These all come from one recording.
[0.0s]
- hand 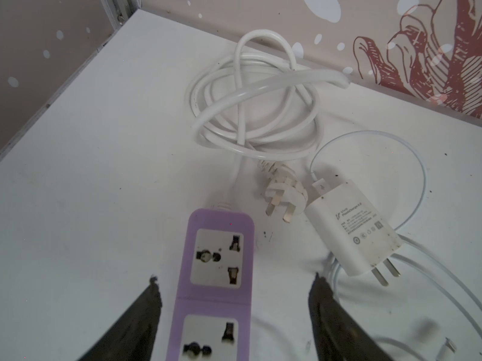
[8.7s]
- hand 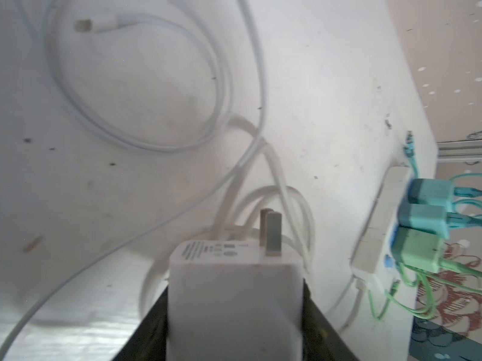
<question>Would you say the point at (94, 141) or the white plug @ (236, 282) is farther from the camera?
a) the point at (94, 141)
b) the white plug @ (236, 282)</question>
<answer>a</answer>
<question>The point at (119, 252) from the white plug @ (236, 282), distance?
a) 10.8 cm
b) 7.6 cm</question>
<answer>b</answer>
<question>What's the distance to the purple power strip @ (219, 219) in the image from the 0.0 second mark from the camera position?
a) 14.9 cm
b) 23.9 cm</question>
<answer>a</answer>
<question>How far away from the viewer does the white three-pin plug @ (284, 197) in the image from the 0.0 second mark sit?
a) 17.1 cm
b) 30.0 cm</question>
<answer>a</answer>
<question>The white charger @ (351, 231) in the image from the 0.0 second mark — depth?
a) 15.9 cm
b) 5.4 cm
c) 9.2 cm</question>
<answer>a</answer>
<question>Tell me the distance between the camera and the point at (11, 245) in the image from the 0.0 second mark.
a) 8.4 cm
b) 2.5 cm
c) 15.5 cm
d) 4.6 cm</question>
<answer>c</answer>
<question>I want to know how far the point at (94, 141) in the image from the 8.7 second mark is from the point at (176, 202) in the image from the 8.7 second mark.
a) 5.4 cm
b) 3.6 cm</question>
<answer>a</answer>
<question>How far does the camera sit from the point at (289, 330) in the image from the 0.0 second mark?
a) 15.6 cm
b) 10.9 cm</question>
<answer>a</answer>
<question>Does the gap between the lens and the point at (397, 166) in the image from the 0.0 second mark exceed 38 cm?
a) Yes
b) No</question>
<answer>b</answer>
